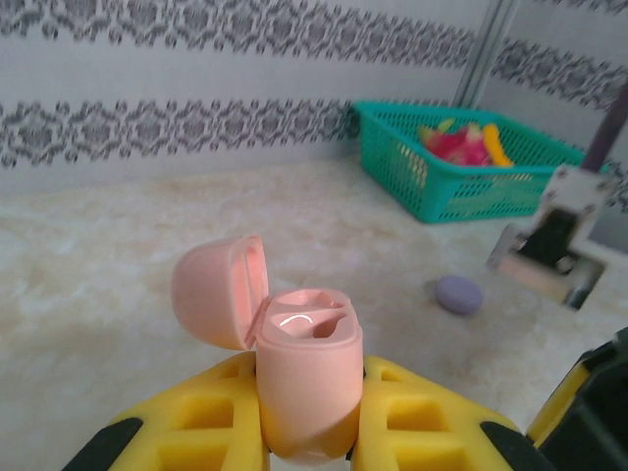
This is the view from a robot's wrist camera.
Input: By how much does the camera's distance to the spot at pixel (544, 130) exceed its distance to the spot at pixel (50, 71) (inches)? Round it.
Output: ~12 inches
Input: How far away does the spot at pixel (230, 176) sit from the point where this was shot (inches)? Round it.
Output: ~23 inches
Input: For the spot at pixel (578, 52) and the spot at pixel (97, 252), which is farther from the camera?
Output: the spot at pixel (578, 52)
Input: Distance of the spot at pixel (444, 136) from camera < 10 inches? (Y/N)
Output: N
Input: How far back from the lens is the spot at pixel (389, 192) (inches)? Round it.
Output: ~24 inches
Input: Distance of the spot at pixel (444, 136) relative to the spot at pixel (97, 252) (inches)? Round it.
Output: ~20 inches
